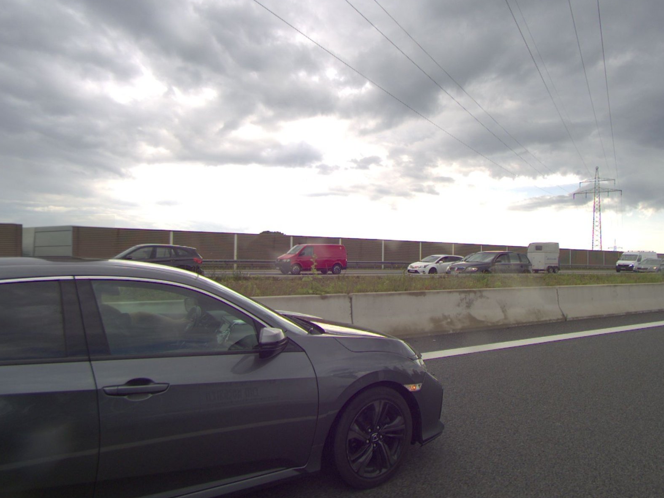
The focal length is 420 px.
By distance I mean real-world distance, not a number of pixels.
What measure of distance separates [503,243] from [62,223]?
46562 mm

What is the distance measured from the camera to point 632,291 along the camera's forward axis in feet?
40.0

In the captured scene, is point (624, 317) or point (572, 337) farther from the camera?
point (624, 317)

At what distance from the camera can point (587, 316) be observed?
10229 mm

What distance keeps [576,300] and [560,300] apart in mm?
727

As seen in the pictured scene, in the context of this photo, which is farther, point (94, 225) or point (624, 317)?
point (94, 225)

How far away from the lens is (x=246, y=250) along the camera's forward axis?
34.6 metres

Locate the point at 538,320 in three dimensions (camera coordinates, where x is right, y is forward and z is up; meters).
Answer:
(4.63, 9.34, -1.55)

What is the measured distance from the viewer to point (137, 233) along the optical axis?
99.5 feet

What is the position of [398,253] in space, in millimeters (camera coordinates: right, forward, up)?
(6763, 42673, -409)

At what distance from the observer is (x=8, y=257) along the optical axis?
24.8 meters

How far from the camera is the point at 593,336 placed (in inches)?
305

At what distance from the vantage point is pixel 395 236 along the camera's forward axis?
42.7m

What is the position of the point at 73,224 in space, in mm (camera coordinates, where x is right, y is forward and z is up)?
(-17668, 28328, 1624)

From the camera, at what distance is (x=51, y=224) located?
1090 inches

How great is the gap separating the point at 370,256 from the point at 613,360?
3481 centimetres

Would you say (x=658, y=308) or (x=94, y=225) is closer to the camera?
(x=658, y=308)

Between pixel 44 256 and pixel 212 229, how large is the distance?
1130 cm

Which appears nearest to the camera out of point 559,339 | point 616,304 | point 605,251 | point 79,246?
point 559,339

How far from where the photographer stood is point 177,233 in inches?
1250

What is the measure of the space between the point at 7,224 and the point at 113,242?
20.2 feet

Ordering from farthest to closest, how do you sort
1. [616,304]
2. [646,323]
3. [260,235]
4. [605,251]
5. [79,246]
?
[605,251] > [260,235] > [79,246] > [616,304] > [646,323]

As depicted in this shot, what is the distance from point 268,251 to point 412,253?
16074mm
